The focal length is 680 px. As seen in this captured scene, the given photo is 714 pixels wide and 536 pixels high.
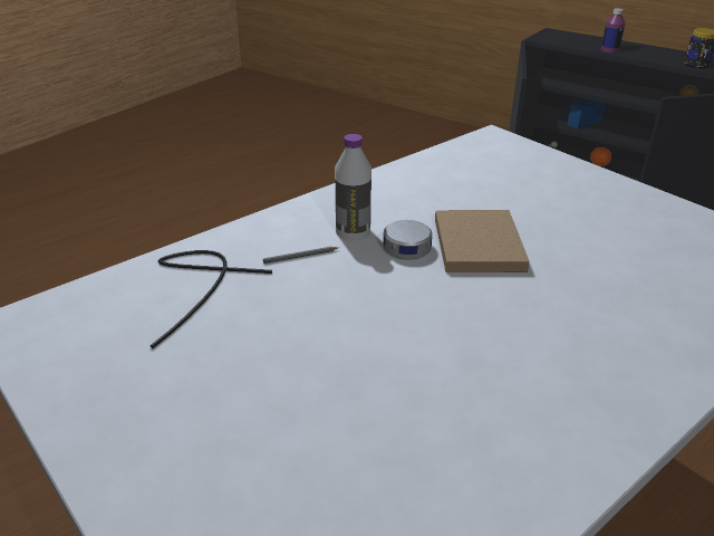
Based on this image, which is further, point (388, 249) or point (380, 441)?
point (388, 249)

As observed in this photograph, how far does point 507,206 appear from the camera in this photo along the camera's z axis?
1322 mm

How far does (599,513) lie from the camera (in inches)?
29.34

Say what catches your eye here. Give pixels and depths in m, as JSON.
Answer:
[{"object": "pencil", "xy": [299, 255], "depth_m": 1.163}, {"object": "box", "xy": [480, 241], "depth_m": 1.170}, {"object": "can", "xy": [407, 239], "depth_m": 1.152}]

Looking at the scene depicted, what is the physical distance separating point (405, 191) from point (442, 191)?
0.245 ft

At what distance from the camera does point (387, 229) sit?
1.179m

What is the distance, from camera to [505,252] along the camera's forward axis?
114.1 cm

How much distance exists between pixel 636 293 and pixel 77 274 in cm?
207.4

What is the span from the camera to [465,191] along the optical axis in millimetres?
1372

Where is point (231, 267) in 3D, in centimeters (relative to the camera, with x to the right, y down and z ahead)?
(-21.0, -0.1, 113.1)

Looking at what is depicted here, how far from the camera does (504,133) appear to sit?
1.619 metres

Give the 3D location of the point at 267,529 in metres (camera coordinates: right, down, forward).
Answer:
(-0.096, 0.281, 0.727)

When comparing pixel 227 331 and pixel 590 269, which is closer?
pixel 227 331

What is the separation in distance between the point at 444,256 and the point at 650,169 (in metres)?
1.242

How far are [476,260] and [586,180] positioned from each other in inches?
17.38

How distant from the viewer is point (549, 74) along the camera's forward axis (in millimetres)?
2589

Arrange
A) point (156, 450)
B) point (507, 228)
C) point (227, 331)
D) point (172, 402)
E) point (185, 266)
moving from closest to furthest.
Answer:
point (156, 450), point (172, 402), point (227, 331), point (185, 266), point (507, 228)

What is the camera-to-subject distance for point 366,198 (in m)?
1.178
